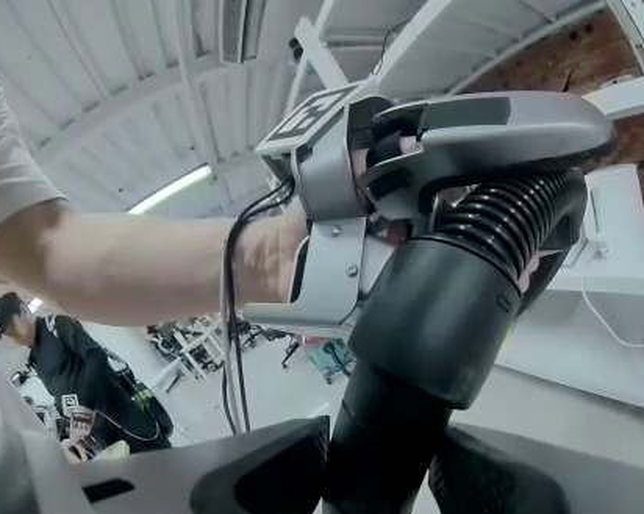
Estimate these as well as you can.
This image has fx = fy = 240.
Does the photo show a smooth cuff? Yes
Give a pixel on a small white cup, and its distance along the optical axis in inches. I can't answer that: there isn't a small white cup in the photo.
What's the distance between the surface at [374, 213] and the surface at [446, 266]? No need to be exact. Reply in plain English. Taking depth into account, the surface at [374, 213] and the surface at [446, 266] are 2 inches apart.
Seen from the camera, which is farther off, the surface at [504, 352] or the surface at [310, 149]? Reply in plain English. Ranking the surface at [504, 352] and the surface at [310, 149] by depth, the farther comes out as the surface at [504, 352].
